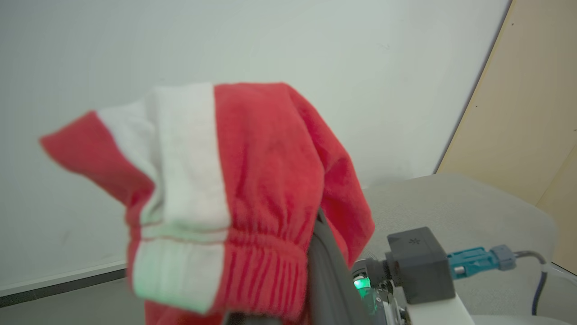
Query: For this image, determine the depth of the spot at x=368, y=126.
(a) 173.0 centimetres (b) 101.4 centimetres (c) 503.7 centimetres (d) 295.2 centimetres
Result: (b)
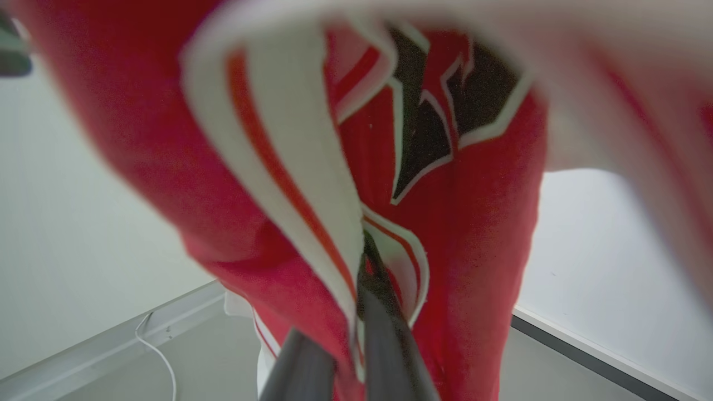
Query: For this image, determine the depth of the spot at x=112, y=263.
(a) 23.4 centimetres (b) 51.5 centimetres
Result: (b)
